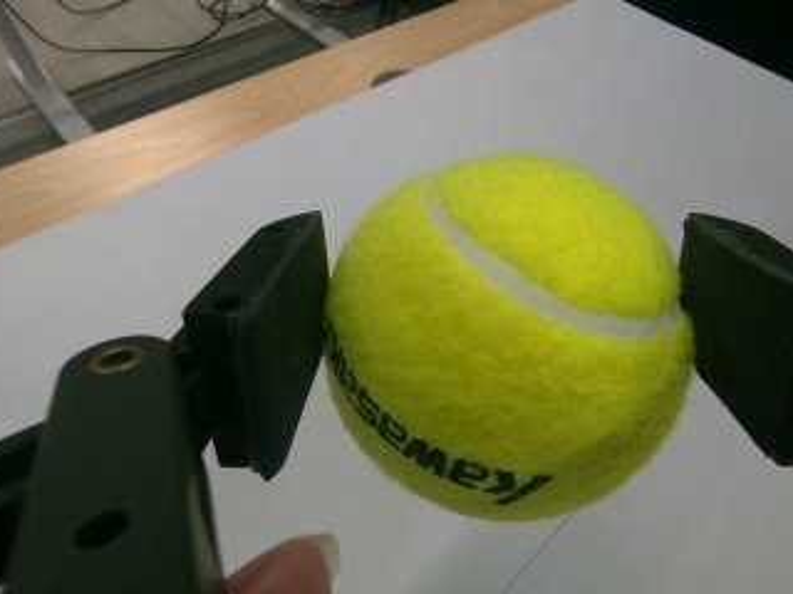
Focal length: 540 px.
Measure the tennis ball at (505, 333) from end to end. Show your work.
Real size ≈ 6.0 cm
Endpoints: (464, 161), (549, 515)
Apparent size = √((549 − 464)² + (515 − 161)²) = 364 px
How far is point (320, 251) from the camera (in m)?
0.106
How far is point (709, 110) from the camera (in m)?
0.428
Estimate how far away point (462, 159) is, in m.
0.358
